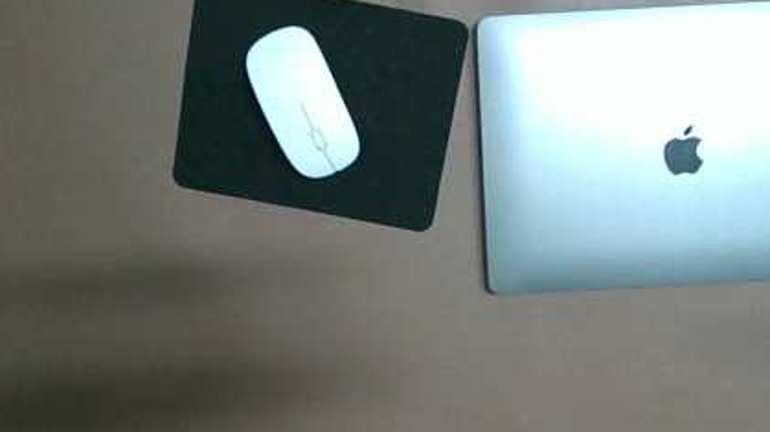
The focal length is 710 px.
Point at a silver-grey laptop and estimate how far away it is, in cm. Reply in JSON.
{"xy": [691, 144], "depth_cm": 53.9}
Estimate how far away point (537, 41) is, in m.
0.526
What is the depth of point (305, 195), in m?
0.556
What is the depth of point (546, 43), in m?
0.526
